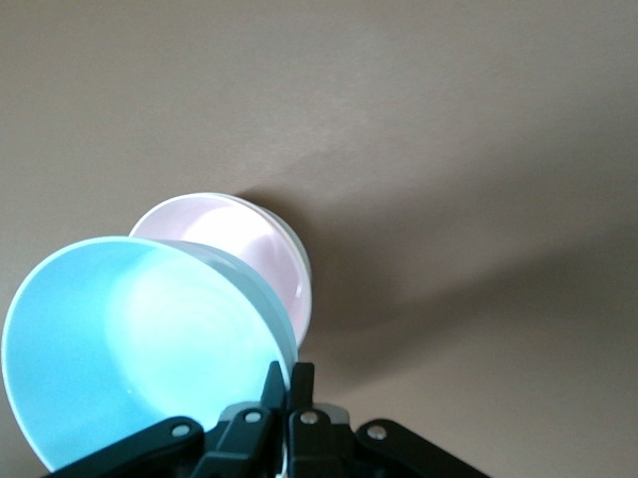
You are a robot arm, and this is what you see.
nearest to cam (the blue bowl at (127, 352)|the pink bowl at (229, 231)): blue bowl
camera depth of pixel (472, 239) (mm): 250
pixel (226, 51) depth from viewpoint (mm): 266
